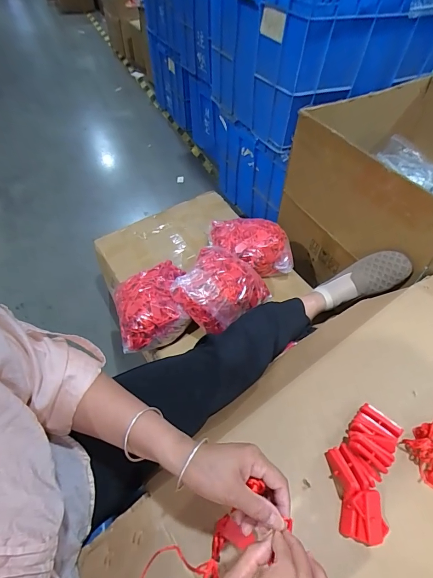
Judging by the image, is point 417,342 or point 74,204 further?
point 74,204

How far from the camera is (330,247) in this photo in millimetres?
1014

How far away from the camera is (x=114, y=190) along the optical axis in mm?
1697

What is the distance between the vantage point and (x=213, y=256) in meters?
0.819

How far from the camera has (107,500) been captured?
0.493 metres

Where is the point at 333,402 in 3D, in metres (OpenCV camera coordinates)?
(0.182, 0.177, 0.529)

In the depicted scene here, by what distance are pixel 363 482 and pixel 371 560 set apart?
0.280 feet

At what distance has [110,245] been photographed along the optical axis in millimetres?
1046

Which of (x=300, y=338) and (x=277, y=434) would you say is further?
(x=300, y=338)

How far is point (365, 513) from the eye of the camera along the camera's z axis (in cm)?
42.2

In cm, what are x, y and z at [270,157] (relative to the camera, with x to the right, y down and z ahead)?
(18.1, -44.0, 113.7)

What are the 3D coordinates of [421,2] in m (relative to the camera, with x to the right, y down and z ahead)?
(0.525, -0.733, 0.870)

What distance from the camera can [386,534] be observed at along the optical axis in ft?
1.387

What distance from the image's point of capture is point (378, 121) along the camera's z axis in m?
1.061

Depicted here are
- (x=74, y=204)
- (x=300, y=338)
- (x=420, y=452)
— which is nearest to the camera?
(x=420, y=452)

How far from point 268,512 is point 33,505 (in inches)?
8.44

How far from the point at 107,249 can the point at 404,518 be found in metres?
0.928

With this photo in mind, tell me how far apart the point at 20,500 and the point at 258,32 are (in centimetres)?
117.7

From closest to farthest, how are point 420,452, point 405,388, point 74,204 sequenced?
point 420,452 < point 405,388 < point 74,204

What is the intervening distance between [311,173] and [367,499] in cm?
83.9

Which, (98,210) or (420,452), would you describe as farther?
(98,210)

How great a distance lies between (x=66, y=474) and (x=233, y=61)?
123.6 centimetres

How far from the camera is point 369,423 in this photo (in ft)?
1.610
